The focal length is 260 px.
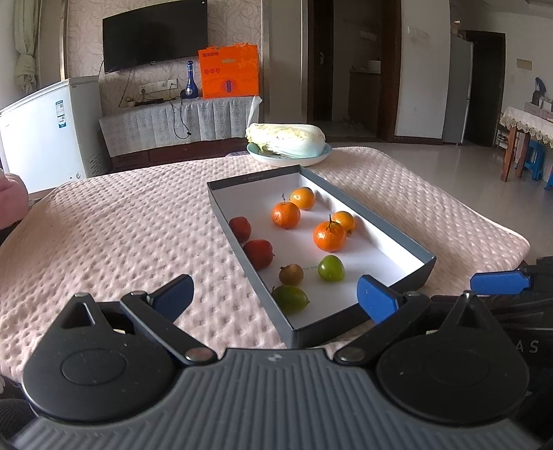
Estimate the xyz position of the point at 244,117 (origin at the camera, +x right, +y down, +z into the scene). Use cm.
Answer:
(-22.6, -71.4, 174.3)

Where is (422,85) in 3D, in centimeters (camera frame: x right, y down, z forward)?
(162.4, -145.8, 224.5)

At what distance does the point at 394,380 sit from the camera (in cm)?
4.4

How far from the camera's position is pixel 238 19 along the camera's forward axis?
1.678 metres

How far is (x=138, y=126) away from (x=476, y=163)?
3.344 m

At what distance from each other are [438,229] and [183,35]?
2175 mm

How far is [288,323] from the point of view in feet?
0.587

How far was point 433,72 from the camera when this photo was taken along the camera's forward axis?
7.104ft

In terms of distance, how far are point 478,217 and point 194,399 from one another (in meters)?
0.521

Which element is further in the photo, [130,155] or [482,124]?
[482,124]

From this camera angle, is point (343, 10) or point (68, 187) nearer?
point (68, 187)

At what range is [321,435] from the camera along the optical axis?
33 millimetres

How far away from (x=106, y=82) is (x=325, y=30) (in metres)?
2.753

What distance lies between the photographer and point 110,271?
28.2 cm

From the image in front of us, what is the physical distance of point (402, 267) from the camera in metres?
0.279

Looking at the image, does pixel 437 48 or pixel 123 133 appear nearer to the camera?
pixel 123 133

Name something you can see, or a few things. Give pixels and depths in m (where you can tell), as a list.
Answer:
- dark shallow box (391, 228): 0.289 m
- white fridge (45, 135)
- brown fruit (291, 274): 0.255 m
- cabbage (287, 140): 0.565 m
- pink cloth (121, 228): 0.366 m

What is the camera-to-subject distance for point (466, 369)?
1.62 inches
